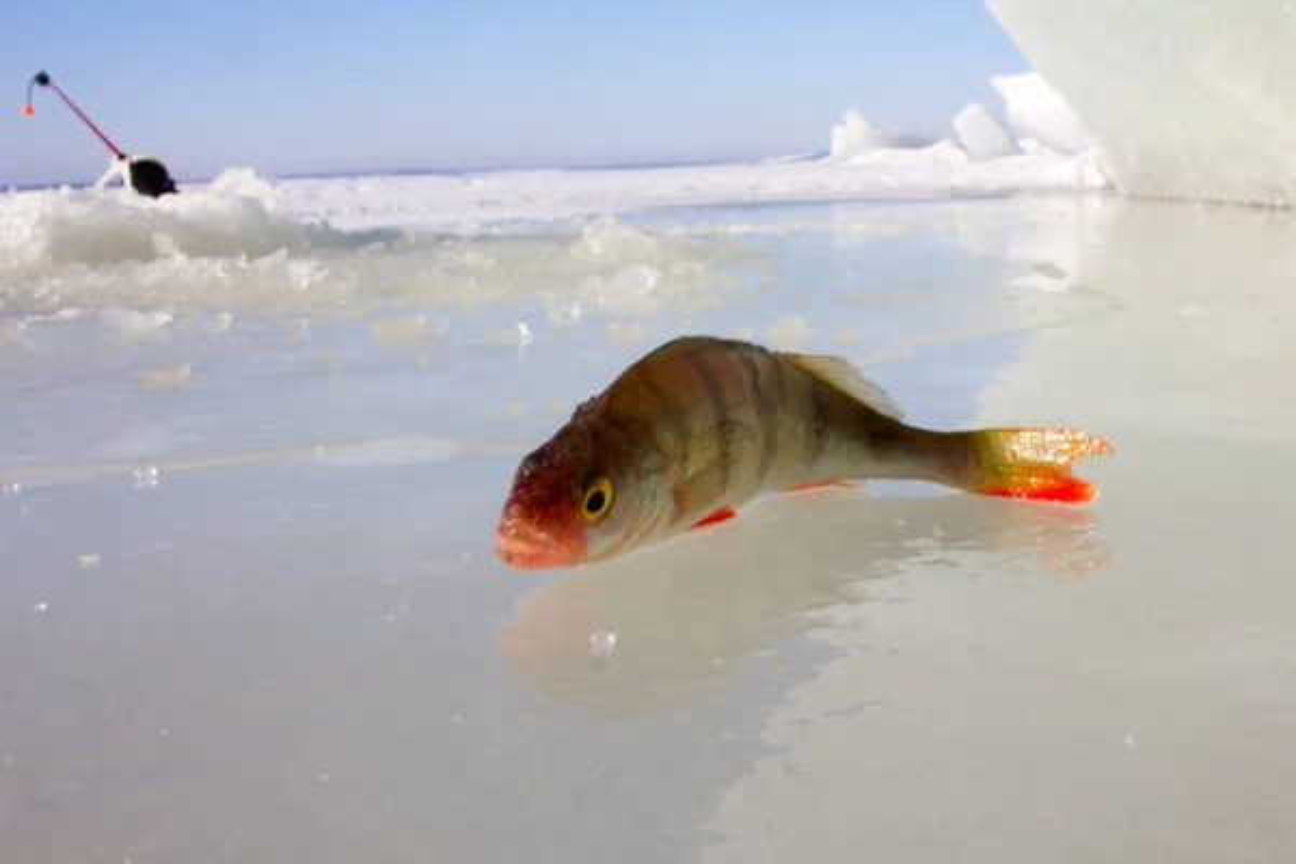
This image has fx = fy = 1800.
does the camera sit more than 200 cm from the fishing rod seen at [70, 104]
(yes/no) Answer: yes
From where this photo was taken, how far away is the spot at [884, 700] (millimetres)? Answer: 1244 mm
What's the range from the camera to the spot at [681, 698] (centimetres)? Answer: 124.9 cm
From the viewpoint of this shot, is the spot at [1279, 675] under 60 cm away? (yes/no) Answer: no
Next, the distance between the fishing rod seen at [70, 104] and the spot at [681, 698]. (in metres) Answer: 2.920 m
